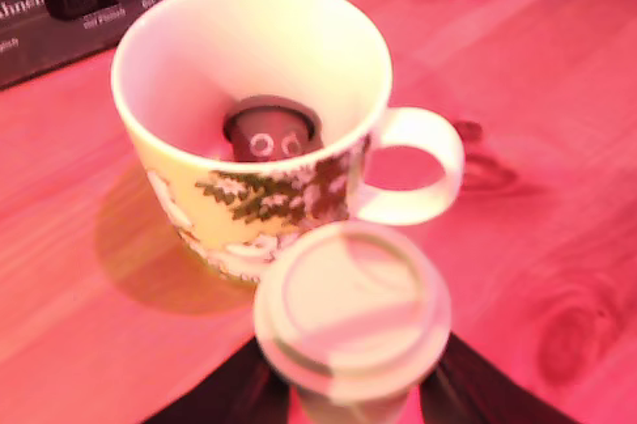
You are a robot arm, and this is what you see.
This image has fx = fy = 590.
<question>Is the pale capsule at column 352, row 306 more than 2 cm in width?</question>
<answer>yes</answer>
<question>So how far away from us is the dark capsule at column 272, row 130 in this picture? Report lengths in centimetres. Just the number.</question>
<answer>22.1</answer>
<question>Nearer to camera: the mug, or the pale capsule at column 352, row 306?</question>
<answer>pale capsule</answer>
